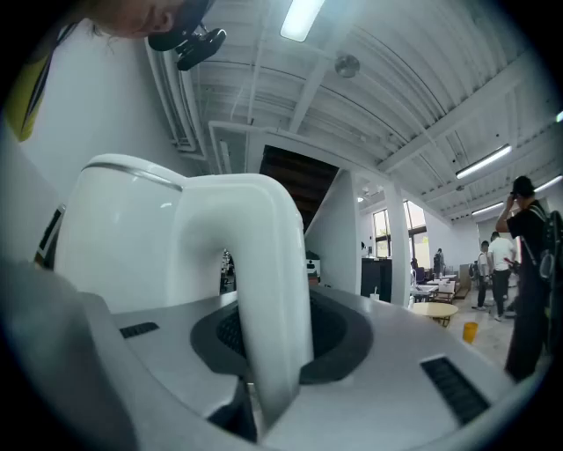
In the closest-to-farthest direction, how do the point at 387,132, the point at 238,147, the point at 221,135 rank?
the point at 387,132 → the point at 221,135 → the point at 238,147

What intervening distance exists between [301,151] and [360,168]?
1.000 metres

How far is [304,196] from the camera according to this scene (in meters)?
2.452

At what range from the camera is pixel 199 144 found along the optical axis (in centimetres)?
171.2

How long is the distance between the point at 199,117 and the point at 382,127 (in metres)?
2.434

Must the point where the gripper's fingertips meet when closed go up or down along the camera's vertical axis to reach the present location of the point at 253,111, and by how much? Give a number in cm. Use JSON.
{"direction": "up", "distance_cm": 152.1}

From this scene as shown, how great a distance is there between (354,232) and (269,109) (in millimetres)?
1987

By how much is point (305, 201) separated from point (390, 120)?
195.0 centimetres

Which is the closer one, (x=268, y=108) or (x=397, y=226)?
(x=268, y=108)

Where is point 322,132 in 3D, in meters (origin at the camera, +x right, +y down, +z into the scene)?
(0.569, -1.291, 1.642)

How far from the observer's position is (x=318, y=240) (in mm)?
2637

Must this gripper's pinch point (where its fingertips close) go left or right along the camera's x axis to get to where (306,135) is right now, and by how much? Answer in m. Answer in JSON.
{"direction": "right", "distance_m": 0.334}

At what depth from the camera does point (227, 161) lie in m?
2.038

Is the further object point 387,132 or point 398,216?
point 398,216

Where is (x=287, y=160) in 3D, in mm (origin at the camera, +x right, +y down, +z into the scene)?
(76, -999, 2015)

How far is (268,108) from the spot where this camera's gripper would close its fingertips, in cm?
197.8

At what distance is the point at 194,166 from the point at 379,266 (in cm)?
396.6

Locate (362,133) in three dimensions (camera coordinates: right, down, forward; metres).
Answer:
(1.131, -1.260, 1.492)

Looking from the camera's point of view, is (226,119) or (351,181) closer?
(226,119)

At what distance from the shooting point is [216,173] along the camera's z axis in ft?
8.348

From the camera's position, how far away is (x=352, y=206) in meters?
1.842

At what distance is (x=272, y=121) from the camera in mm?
1553

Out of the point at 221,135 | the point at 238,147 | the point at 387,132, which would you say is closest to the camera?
the point at 387,132

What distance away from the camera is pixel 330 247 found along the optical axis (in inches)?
86.14

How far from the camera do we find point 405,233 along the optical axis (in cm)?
170.4

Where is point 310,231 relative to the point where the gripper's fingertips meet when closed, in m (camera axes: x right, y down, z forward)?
(0.653, 0.140, 2.956)

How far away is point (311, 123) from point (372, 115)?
80.4cm
